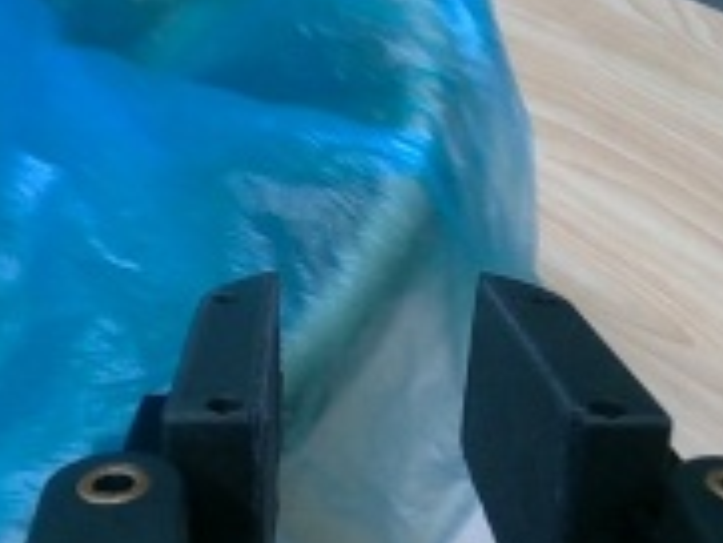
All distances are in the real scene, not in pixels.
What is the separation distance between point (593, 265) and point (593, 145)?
74 millimetres

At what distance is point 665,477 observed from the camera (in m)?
0.075

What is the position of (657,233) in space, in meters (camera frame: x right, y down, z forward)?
(0.126, -0.016, 0.384)

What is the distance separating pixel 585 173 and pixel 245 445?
14.09 inches

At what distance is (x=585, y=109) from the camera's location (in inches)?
17.20

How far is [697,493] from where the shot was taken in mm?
70

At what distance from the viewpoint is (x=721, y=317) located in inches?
13.96

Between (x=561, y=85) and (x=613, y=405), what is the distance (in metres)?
0.392

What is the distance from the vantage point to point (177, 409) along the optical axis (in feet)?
0.245

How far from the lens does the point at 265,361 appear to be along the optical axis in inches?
3.36

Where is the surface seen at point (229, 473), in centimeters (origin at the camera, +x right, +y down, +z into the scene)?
(-1.2, 1.8, 7.4)

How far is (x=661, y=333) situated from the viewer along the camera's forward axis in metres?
0.352

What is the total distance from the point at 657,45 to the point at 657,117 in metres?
0.055

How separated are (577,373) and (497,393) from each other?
14 millimetres

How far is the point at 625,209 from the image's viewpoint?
0.394 m

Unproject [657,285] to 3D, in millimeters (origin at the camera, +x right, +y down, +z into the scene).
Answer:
(120, 6, 367)

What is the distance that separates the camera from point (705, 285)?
365 millimetres
